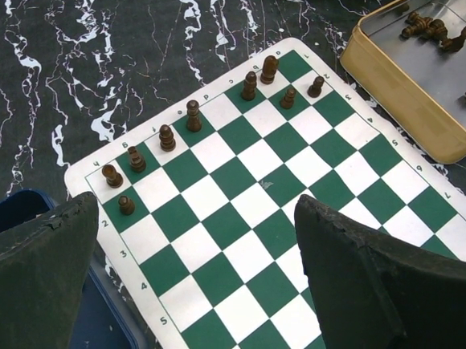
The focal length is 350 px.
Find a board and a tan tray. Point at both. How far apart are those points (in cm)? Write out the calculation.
Board: pixel (201, 250), depth ≈ 34.0 cm
Tan tray: pixel (435, 112), depth ≈ 34.3 cm
Gap across the image ≈ 27.1 cm
Depth gap = 34.3 - 34.0 = 0.3 cm
Total distance = √(gap across the image² + depth gap²) = √(27.1² + 0.3²) = 27.1 cm
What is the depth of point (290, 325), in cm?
31.4
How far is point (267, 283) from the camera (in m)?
0.328
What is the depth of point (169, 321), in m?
0.315
